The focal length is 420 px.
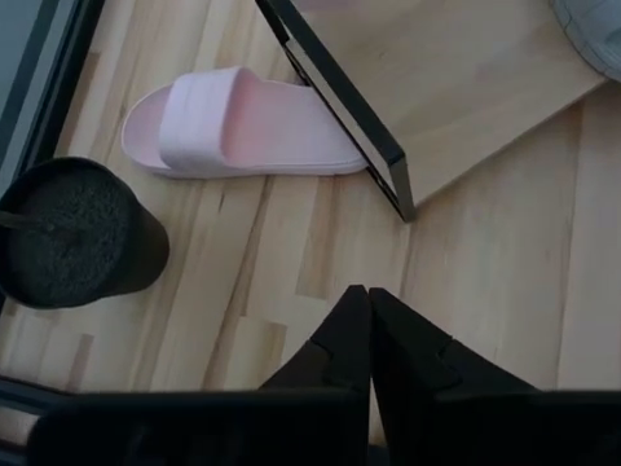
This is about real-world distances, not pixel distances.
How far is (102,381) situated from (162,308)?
0.286ft

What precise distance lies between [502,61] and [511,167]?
0.093 m

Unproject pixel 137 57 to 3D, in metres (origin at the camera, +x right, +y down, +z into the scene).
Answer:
(-0.191, -0.195, 0.474)

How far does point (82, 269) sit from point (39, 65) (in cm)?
29.2

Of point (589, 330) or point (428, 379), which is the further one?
point (589, 330)

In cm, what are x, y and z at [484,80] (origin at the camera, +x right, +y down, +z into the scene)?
(15.0, -13.0, 35.3)

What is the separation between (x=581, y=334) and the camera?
0.339 m

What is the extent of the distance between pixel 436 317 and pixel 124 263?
26.3 centimetres

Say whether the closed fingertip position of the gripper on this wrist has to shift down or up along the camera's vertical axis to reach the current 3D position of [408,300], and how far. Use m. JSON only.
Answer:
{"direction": "down", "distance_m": 0.040}

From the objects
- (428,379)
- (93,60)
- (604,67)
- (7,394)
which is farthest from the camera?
(93,60)

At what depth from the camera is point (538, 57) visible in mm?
349

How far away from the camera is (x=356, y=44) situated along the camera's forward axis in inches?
15.00

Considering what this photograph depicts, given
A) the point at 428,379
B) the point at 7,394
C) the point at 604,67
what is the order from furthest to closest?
the point at 7,394, the point at 604,67, the point at 428,379

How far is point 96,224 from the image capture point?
34.4 centimetres

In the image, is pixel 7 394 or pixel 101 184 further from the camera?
pixel 7 394

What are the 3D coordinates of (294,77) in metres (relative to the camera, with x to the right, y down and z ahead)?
(-0.016, -0.161, 0.435)

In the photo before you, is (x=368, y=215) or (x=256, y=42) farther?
(x=256, y=42)

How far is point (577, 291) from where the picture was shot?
0.347m

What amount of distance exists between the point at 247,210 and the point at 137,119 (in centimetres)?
14.3

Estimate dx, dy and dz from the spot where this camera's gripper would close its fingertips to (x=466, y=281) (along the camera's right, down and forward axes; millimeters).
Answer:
(123, 23, 256)

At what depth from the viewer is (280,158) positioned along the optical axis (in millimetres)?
394

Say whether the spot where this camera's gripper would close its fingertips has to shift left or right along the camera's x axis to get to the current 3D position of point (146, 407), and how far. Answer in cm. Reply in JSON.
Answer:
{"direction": "left", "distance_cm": 2.9}

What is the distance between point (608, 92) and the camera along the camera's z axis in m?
0.376

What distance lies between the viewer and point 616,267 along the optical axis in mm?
345

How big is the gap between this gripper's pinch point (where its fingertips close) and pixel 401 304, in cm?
1.7

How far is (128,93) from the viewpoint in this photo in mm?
466

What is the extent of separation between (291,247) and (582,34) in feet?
0.998
